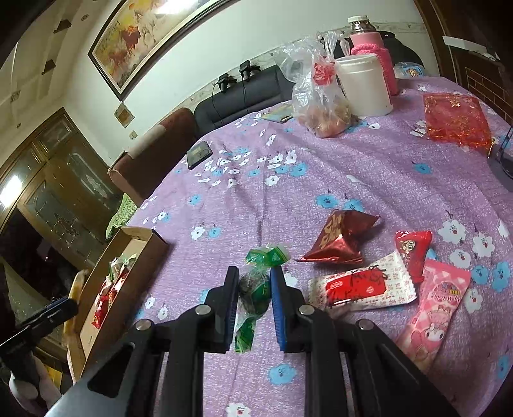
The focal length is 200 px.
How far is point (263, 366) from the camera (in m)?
0.12
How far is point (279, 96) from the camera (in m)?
1.16
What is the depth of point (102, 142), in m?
2.29
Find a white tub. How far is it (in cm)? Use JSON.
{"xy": [365, 86], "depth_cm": 21.3}
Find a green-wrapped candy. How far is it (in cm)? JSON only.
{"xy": [256, 288], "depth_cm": 11.0}
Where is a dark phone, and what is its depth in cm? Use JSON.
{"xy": [198, 154], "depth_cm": 52.9}
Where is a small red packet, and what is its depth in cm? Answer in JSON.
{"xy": [412, 250], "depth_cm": 10.0}
